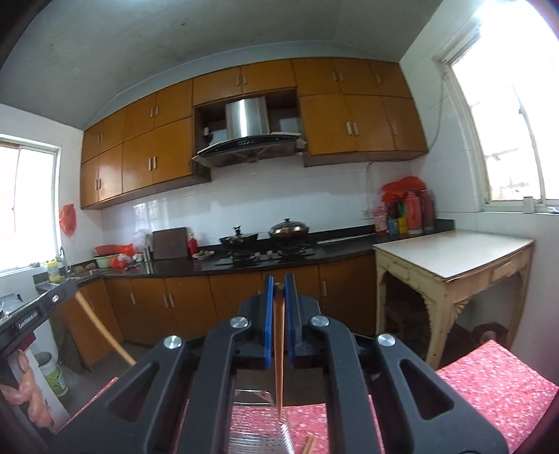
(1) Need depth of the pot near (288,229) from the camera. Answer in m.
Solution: 1.538 meters
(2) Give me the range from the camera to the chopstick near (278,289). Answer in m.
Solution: 0.121 meters
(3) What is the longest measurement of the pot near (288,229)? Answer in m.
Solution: 0.279 meters
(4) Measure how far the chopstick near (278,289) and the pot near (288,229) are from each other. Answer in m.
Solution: 1.419 meters
